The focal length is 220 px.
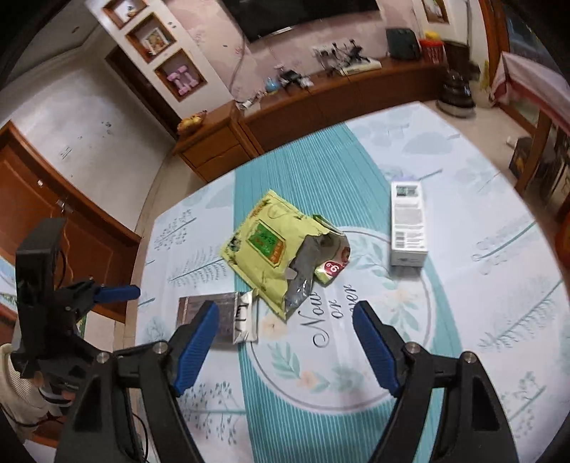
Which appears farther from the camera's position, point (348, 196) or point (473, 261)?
point (348, 196)

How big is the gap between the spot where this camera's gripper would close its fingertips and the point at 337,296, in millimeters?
100

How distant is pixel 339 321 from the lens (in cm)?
20.0

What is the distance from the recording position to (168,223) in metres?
0.423

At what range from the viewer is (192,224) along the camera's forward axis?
377mm

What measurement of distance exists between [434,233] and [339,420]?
214 millimetres

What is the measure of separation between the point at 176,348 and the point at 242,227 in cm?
22.3

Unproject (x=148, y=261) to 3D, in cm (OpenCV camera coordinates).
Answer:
(-29.0, 3.5, 39.3)

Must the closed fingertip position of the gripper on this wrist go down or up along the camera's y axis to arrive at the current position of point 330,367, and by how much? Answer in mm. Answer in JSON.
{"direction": "down", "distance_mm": 80}

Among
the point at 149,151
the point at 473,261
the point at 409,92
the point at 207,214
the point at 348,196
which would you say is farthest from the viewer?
the point at 149,151

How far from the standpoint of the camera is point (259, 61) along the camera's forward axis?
1.225m

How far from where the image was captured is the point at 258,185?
1.149 feet

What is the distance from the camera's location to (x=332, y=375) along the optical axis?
176 millimetres

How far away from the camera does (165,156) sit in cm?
258.8

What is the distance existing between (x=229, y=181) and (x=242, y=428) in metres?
0.397

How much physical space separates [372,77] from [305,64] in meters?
0.561

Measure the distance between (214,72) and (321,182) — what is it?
5.255 ft

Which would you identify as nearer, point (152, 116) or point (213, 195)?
point (213, 195)

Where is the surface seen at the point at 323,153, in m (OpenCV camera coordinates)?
(0.060, -0.147, 0.326)

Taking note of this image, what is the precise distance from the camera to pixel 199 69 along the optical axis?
112.6cm

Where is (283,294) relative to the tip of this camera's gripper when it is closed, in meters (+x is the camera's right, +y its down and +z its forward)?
(-0.004, 0.012, 0.082)

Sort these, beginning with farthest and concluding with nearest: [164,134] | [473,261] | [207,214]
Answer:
[164,134]
[207,214]
[473,261]

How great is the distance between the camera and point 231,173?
0.404 m

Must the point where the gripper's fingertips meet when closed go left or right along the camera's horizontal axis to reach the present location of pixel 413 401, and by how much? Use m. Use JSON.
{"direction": "right", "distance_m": 0.040}

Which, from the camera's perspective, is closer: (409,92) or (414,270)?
(414,270)

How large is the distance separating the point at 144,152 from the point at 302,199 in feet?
9.497

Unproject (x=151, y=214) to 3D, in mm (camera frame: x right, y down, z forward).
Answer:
(-1472, -334, 2039)
